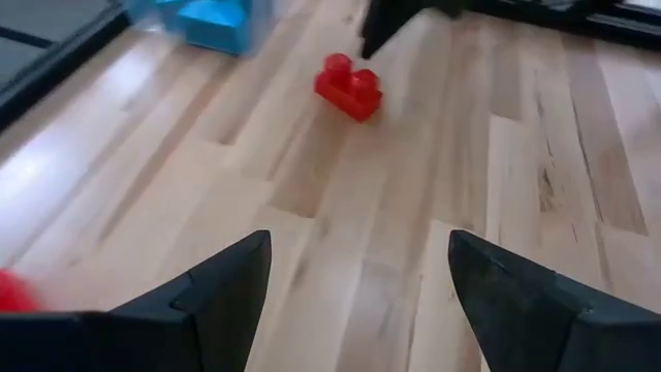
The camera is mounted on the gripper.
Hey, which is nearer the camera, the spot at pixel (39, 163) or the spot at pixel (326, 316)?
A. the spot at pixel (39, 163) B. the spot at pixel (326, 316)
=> B
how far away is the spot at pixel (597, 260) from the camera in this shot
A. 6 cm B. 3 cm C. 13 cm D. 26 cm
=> D
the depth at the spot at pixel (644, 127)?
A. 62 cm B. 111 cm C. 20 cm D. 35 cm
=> D
